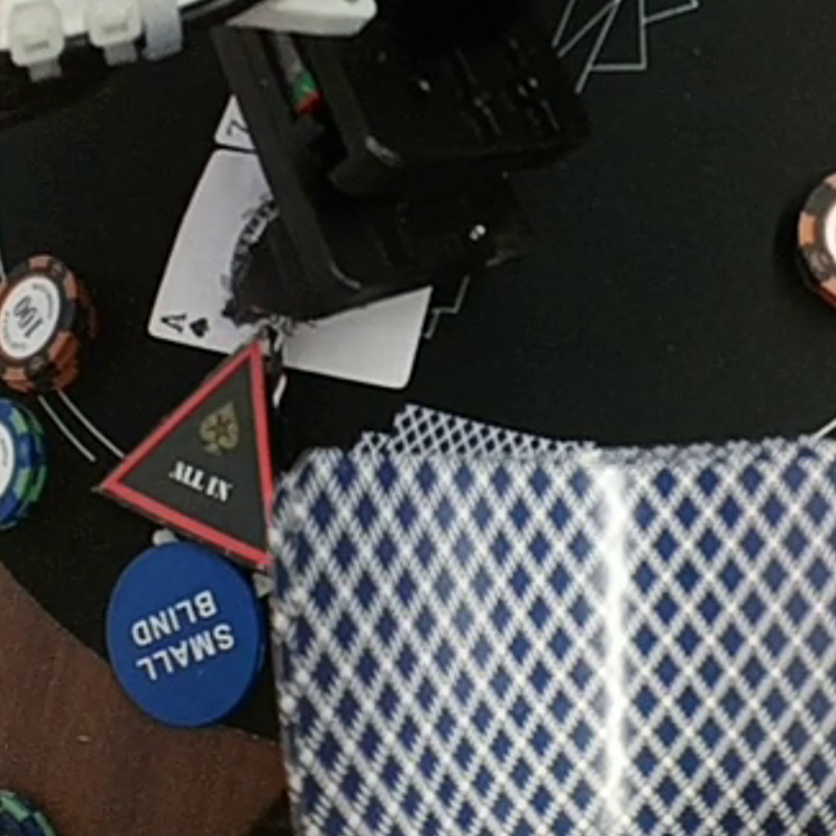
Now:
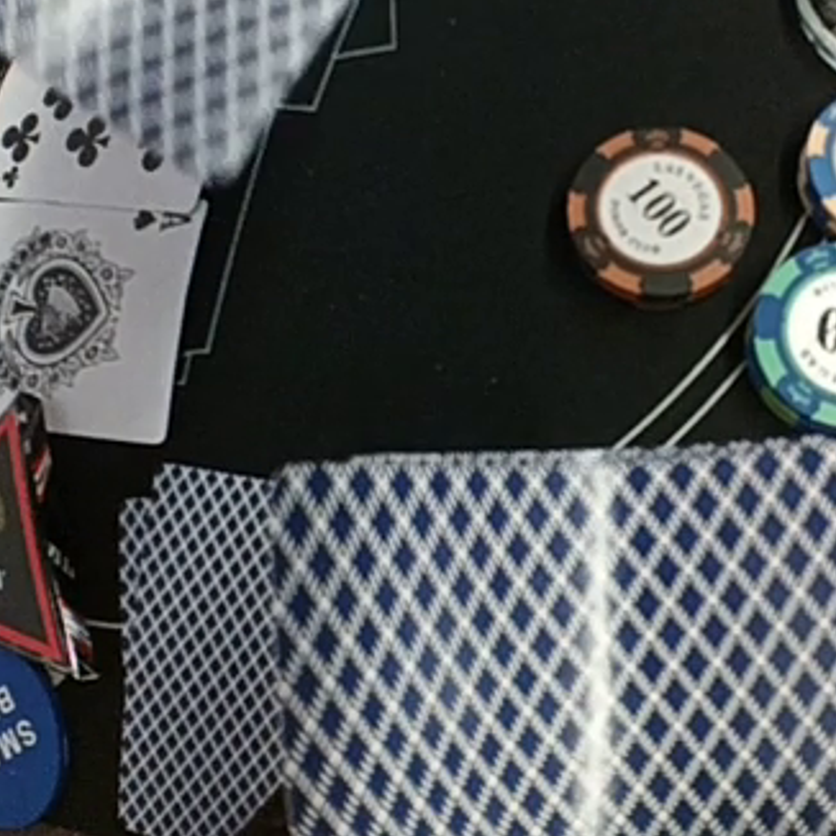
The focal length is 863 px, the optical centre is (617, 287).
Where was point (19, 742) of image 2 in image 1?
[214, 645]
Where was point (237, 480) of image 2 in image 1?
[475, 427]
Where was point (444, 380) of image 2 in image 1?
[676, 360]
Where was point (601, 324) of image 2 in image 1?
[816, 329]
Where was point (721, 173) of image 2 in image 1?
out of view
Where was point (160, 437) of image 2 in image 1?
[401, 382]
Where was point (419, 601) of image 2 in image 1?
moved
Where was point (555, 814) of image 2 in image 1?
moved
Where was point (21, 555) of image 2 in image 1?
[252, 471]
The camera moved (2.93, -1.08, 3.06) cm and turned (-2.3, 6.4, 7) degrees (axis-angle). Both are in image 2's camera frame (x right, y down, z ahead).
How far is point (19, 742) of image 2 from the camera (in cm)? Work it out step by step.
Match in image 1: (214, 645)
Lens distortion: too large to triangulate
Depth ≈ 14.9 cm
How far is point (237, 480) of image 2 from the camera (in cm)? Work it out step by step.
Match in image 1: (475, 427)
Lens distortion: too large to triangulate
Depth ≈ 17.3 cm
